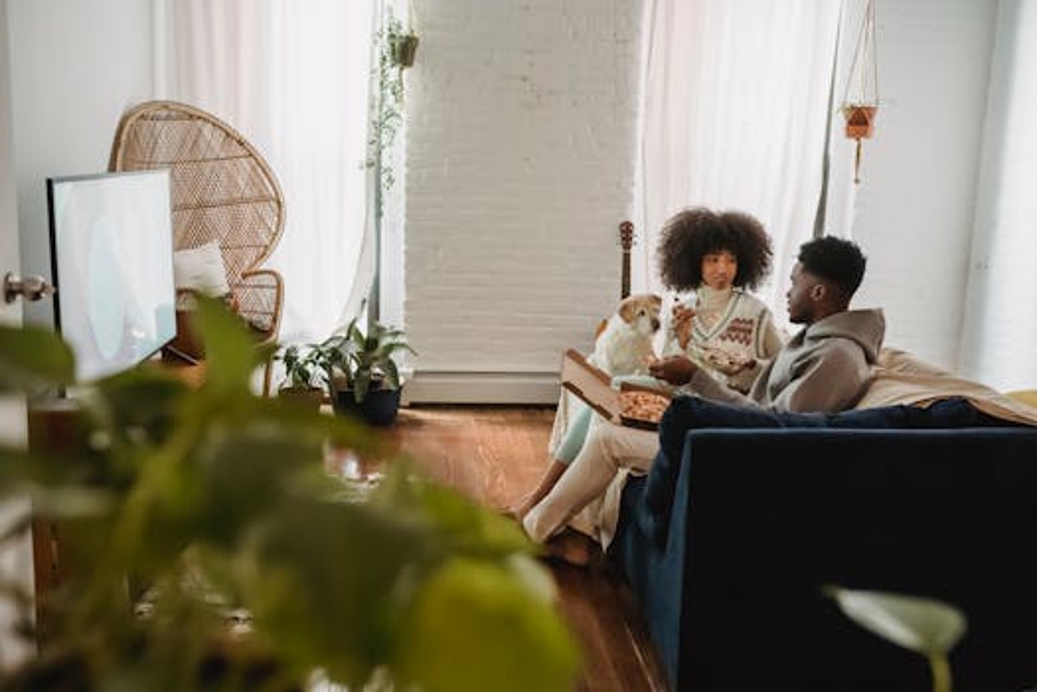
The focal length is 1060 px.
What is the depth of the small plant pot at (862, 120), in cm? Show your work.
Endpoints: (858, 104), (858, 140)
Physical span ≈ 15.7 cm
Span in the image = 140 − 104 = 36 px
Distance = focal length × physical span ÷ span in the image = 1060 × 15.7 ÷ 36 = 462.3 cm
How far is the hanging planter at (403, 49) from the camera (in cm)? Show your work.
Endpoints: (405, 34), (405, 68)
Physical span ≈ 15.2 cm
Span in the image = 68 − 34 = 34 px
Distance = focal length × physical span ÷ span in the image = 1060 × 15.2 ÷ 34 = 473.9 cm
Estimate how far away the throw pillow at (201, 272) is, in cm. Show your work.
Endpoints: (216, 240), (216, 297)
Physical span ≈ 21.3 cm
Span in the image = 297 − 240 = 57 px
Distance = focal length × physical span ÷ span in the image = 1060 × 21.3 ÷ 57 = 396.1 cm
